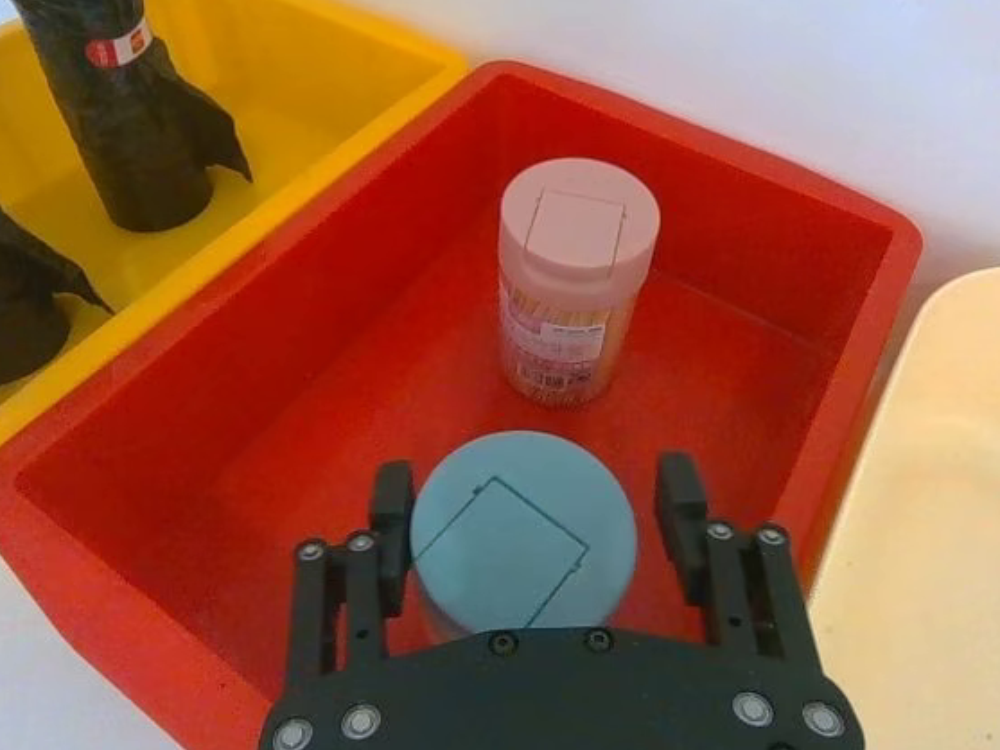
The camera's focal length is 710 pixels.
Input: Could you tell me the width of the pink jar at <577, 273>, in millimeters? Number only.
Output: 47
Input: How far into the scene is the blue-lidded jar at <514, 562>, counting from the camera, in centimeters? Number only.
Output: 15.3
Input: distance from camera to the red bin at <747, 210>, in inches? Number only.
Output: 10.4
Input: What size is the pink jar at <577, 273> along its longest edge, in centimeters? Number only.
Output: 8.7
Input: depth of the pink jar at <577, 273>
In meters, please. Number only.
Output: 0.206
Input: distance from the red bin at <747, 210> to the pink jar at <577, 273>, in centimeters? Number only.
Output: 9.5
